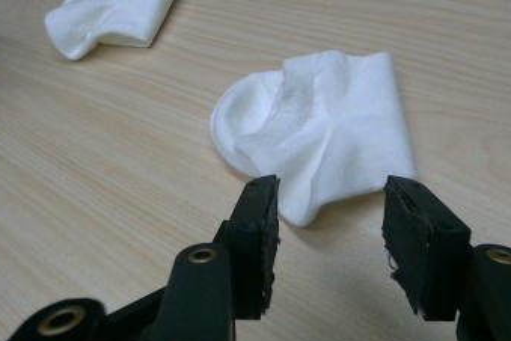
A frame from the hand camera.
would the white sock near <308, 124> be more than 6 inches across no
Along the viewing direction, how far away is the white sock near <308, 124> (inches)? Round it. I'd estimate 6 inches.
